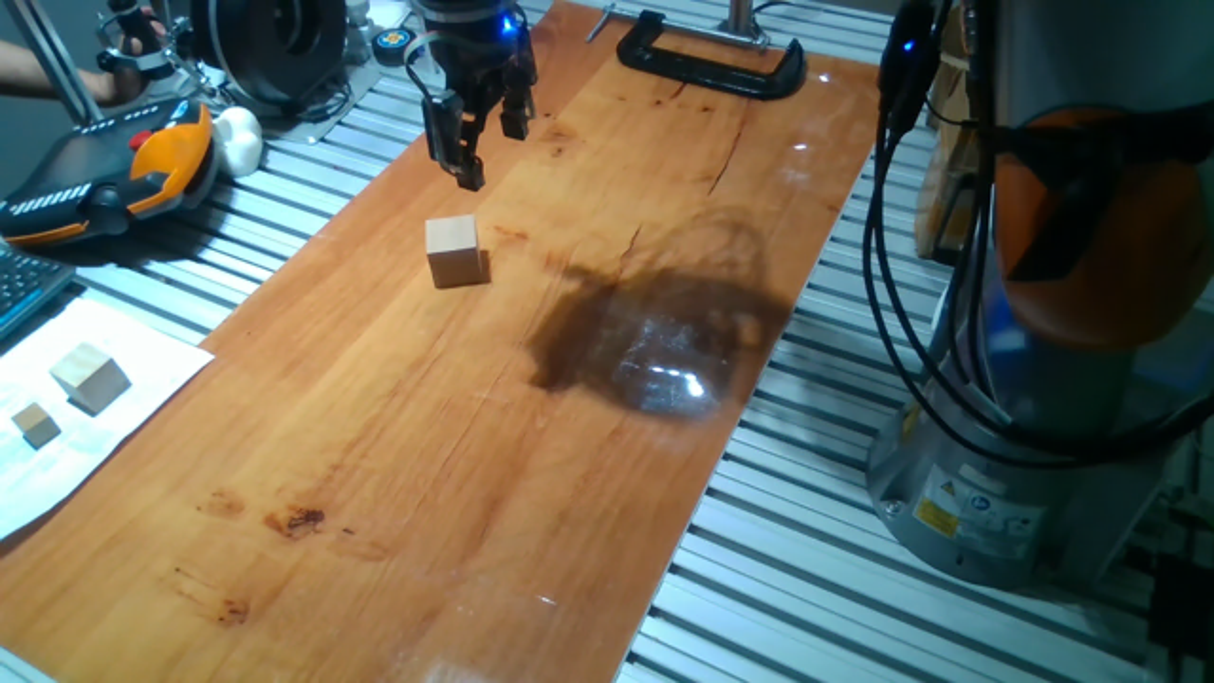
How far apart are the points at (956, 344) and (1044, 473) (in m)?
0.116
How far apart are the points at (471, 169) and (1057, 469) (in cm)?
54.6
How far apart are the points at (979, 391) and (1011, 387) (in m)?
0.023
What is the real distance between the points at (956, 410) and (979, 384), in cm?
2.8
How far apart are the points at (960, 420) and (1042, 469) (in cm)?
6.8
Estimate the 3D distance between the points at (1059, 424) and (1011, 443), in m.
0.036
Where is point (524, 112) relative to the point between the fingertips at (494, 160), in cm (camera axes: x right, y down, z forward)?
2.9, -4.6, 0.2
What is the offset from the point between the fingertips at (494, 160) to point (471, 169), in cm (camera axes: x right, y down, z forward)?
-1.4, 1.9, -5.0
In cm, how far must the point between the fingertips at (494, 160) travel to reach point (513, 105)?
5.6
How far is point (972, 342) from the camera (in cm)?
68.6
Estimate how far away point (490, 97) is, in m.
0.768
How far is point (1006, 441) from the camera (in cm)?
66.2
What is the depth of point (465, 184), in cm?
80.3
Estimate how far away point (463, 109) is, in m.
0.772
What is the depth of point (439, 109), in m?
0.731
